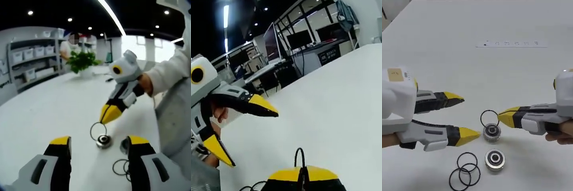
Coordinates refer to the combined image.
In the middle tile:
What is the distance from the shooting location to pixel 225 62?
16.727ft

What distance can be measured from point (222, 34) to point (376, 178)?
5.22 m

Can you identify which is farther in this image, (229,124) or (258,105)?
(229,124)

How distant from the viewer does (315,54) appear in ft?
6.78

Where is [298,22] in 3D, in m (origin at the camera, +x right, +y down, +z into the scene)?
(0.382, -2.763, 4.396)

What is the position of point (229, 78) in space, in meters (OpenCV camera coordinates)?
(-2.229, -0.674, 4.777)

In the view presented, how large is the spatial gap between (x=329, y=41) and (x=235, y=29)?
369.1 cm

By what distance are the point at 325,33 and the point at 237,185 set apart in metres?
3.72

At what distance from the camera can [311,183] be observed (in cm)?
7.0

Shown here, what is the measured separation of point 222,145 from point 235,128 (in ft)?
1.09

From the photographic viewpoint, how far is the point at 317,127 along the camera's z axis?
0.866ft

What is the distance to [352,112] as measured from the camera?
0.25 metres

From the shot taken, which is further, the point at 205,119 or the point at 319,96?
the point at 319,96

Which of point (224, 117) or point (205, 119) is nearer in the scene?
point (205, 119)

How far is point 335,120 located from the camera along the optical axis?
257 mm

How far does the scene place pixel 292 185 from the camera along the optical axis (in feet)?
0.22

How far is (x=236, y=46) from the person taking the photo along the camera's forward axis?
5358mm
